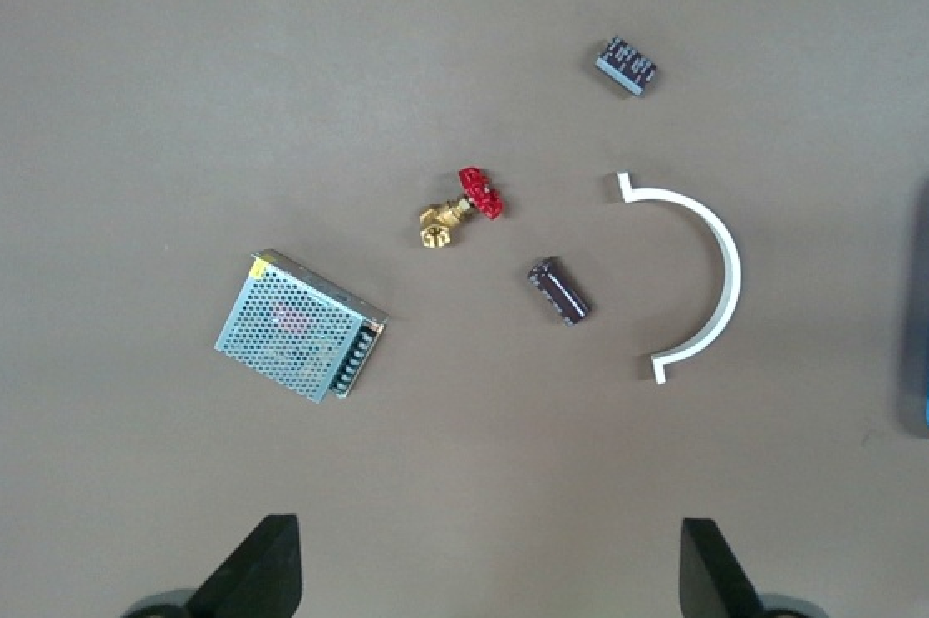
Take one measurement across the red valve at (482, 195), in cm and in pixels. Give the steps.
Actual span ~ 4.8 cm
Endpoints: (464, 170), (497, 215)
Apparent span = sqrt((497 - 464)**2 + (215 - 170)**2) = 56 px
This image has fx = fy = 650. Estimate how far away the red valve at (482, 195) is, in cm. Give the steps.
Distance from the camera = focal length * actual span / apparent span = 650 * 4.8 / 56 = 55.7 cm
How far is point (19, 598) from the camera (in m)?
0.704
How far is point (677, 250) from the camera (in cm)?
59.7
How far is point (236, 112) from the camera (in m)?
0.577
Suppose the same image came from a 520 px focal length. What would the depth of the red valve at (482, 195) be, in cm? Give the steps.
Distance from the camera = focal length * actual span / apparent span = 520 * 4.8 / 56 = 44.6 cm
